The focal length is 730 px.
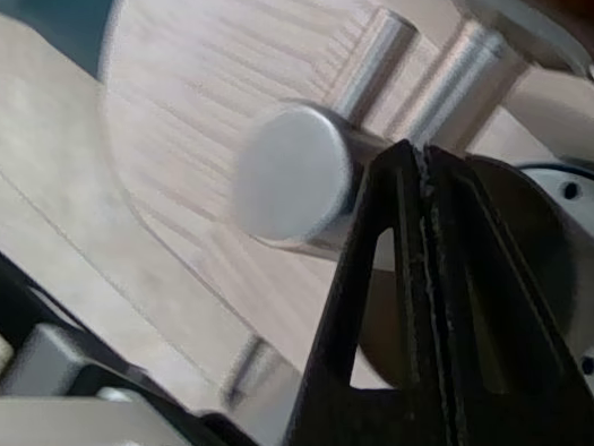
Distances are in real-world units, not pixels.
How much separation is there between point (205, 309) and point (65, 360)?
896 mm

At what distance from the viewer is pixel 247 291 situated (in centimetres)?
45.0

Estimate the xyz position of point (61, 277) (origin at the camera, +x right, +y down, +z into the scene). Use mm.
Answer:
(-545, 126, 1734)

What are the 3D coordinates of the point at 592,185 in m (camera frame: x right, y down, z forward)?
(0.124, -0.016, 0.297)

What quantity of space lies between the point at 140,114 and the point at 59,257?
131.5cm

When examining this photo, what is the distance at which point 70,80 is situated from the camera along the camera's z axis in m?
1.81

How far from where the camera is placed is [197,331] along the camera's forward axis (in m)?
1.49

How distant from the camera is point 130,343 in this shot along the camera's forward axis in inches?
62.50

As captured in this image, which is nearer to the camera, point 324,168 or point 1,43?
point 324,168

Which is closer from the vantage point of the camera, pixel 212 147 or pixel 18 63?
pixel 212 147

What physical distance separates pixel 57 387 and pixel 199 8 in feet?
1.02

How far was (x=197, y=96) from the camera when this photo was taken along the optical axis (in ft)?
1.62

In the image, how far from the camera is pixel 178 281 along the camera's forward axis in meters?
1.54

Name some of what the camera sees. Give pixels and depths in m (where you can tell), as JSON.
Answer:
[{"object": "cup", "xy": [540, 243]}, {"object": "tap", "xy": [297, 174], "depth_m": 0.116}]

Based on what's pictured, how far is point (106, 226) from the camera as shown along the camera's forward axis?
65.83 inches

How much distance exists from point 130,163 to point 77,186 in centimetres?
129.0

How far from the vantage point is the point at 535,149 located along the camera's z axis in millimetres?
359

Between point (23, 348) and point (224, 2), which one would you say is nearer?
point (224, 2)
